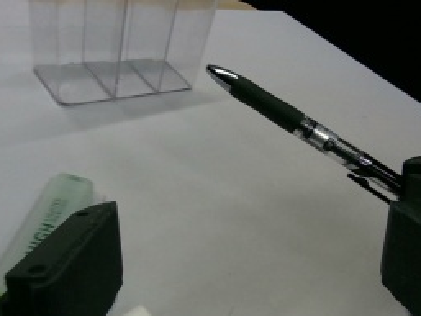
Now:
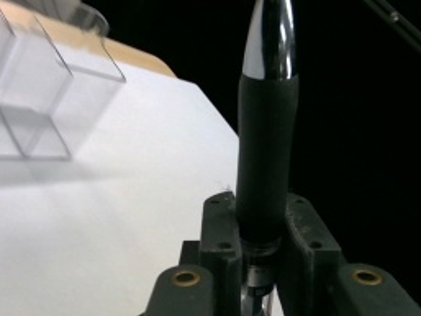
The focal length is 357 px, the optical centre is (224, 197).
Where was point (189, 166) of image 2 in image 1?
[294, 79]
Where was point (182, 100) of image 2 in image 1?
[273, 27]
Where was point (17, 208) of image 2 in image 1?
[163, 128]
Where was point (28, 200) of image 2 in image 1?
[169, 122]
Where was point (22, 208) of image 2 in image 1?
[167, 127]
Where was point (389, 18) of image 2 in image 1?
out of view
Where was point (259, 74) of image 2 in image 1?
moved
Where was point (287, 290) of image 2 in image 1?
on the gripper
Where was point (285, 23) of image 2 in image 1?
moved
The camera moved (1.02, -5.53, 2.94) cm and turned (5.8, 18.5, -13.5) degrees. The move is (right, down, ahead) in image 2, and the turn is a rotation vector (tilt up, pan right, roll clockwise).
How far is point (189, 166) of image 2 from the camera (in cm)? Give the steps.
Same point in image 1: (294, 79)
Lens distortion: small
Without the rotation = (294, 79) rotated by (-5.8, -18.5, 13.5) degrees = (199, 125)
Disparity in y = 125 − 166 = -41 px
Pixels from centre = 125 − 197 = -72 px
Depth = (focal length × move down − pixels from centre × move ahead) / disparity = (357 × (-5.53) − (-72) × 2.94) / (-41) = (-1974.21 − (-211.68)) / (-41) = -1762.53 / (-41) = 43.0 cm
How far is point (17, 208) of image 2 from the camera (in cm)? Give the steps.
Same point in image 1: (163, 128)
Lens distortion: small
Without the rotation = (163, 128) rotated by (-5.8, -18.5, 13.5) degrees = (52, 132)
Disparity in y = 132 − 208 = -76 px
Pixels from centre = 132 − 197 = -65 px
Depth = (focal length × move down − pixels from centre × move ahead) / disparity = (357 × (-5.53) − (-65) × 2.94) / (-76) = (-1974.21 − (-191.1)) / (-76) = -1783.11 / (-76) = 23.5 cm
